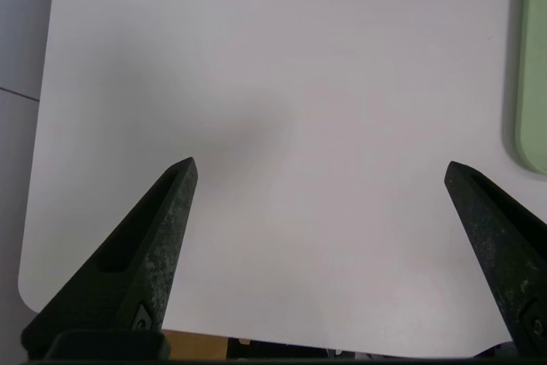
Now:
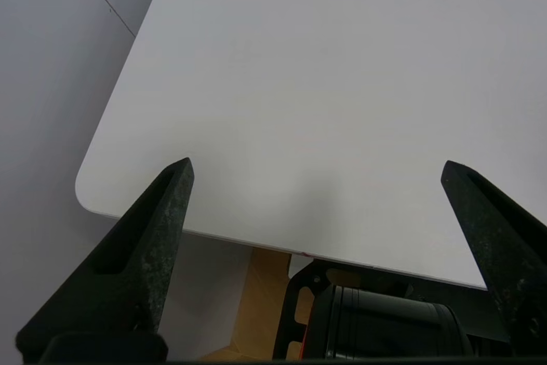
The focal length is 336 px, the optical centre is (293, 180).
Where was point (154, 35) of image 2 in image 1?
[56, 122]
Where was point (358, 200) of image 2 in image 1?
[271, 290]
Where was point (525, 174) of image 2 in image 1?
[399, 260]
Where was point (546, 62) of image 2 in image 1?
[426, 153]
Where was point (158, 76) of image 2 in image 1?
[72, 173]
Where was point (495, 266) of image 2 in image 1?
on the gripper
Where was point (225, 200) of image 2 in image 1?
hidden
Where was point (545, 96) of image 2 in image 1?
[421, 188]
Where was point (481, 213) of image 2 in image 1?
on the gripper
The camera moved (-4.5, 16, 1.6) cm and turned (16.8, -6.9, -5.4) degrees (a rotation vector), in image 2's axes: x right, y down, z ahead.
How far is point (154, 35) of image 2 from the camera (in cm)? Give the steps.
Match in image 1: (56, 122)
Lens distortion: small
Without the rotation = (56, 122) rotated by (-16.8, 6.9, 5.4) degrees = (116, 203)
Parallax in y = 203 − 35 = 168 px
Pixels from centre = 203 − 180 = 23 px
Depth = (focal length × move down − pixels from centre × move ahead) ÷ parallax = (336 × 16 − 23 × 1.6) ÷ 168 = (5376 − 36.8) ÷ 168 = 5339.2 ÷ 168 = 31.8 cm
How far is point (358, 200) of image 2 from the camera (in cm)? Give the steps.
Match in image 1: (271, 290)
Lens distortion: small
Without the rotation = (271, 290) rotated by (-16.8, 6.9, 5.4) degrees = (294, 413)
Parallax in y = 413 − 200 = 213 px
Pixels from centre = 413 − 180 = 233 px
Depth = (focal length × move down − pixels from centre × move ahead) ÷ parallax = (336 × 16 − 233 × 1.6) ÷ 213 = (5376 − 372.8) ÷ 213 = 5003.2 ÷ 213 = 23.5 cm
